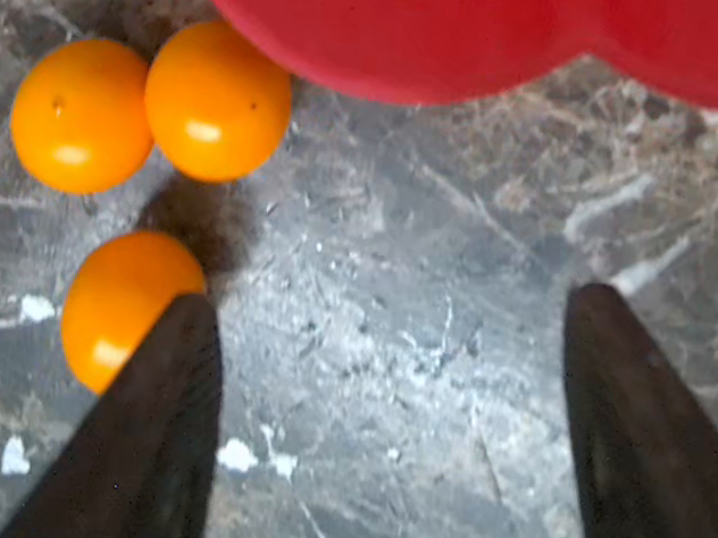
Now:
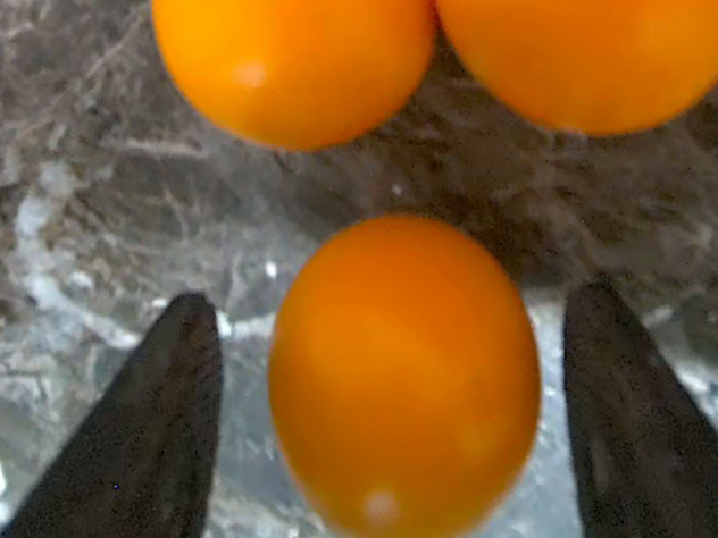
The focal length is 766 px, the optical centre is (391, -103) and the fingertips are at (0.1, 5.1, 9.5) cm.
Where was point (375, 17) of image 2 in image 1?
[125, 126]
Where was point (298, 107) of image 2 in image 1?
[91, 174]
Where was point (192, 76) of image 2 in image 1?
[33, 160]
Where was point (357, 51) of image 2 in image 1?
[118, 143]
